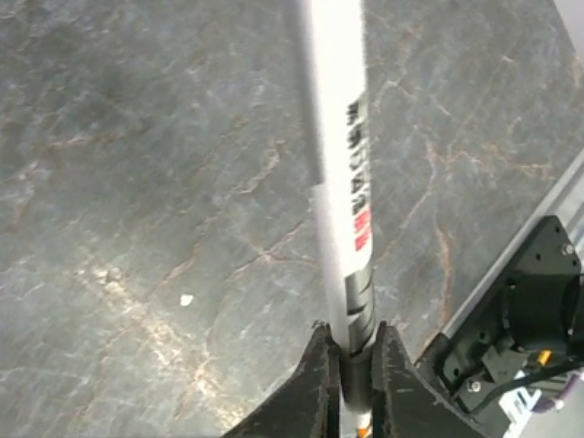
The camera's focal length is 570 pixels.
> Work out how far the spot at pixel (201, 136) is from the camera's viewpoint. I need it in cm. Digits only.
34.6
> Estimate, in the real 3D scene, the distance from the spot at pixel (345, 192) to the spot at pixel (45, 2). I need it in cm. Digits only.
27.4
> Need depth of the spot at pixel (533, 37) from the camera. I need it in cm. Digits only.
52.5
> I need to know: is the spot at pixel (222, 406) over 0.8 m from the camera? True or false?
False
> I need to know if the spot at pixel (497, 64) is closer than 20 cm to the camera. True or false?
False
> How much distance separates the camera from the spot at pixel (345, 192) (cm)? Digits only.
9.6
